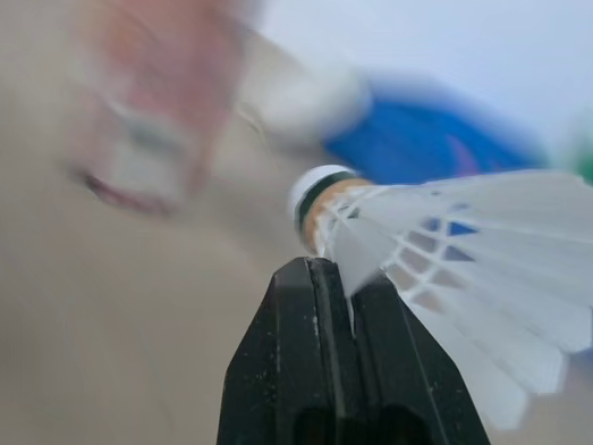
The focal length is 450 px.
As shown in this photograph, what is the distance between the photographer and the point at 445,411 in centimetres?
5.7

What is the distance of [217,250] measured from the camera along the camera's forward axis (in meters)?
0.25

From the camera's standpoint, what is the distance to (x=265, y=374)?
6.1cm

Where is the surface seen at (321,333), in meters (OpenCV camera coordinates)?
(0.004, 0.017, 0.066)

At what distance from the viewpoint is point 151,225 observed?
0.24m

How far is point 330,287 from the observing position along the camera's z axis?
0.250ft

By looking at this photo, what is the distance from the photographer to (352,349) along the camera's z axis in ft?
0.21

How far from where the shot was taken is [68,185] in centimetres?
23.6

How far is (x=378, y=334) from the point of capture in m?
0.07

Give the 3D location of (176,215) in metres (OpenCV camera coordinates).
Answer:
(-0.070, -0.004, 0.256)

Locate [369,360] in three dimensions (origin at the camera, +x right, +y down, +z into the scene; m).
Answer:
(0.010, 0.019, 0.061)

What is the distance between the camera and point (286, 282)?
0.08 m
